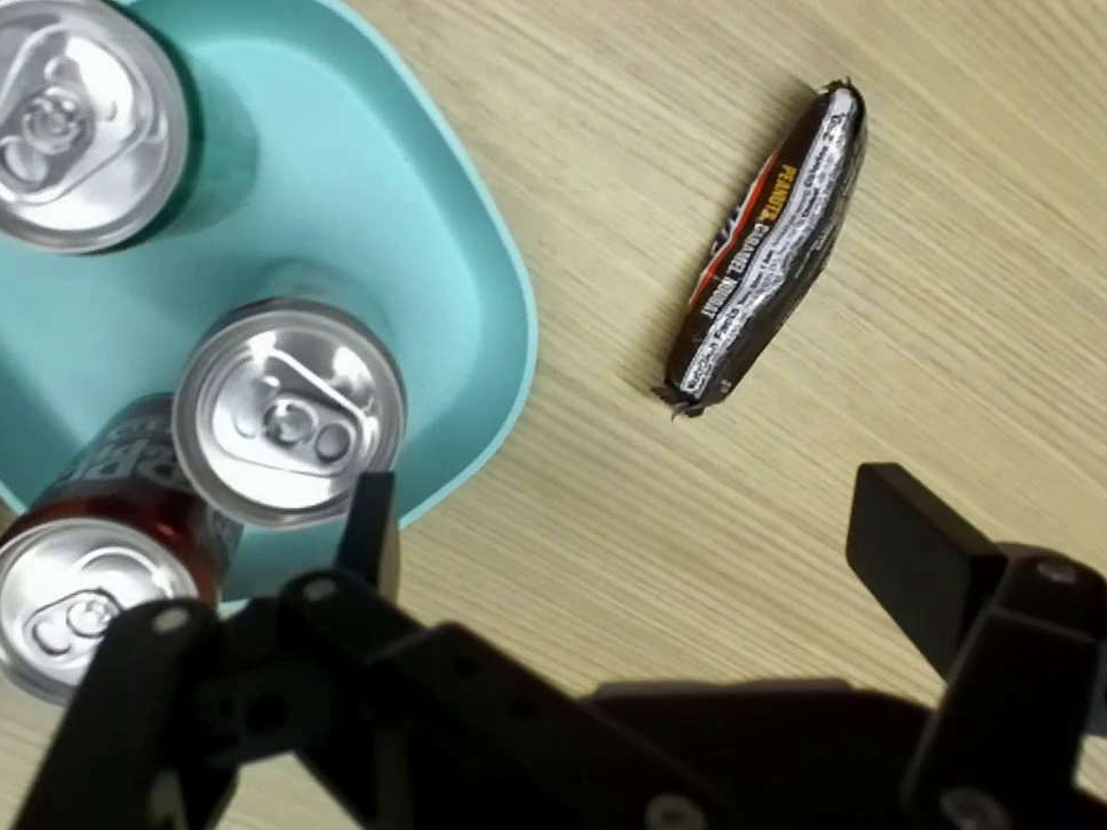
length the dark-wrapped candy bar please about 12cm
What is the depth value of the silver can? about 20cm
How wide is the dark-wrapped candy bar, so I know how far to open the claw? about 4cm
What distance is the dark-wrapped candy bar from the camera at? about 29cm
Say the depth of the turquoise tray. about 28cm
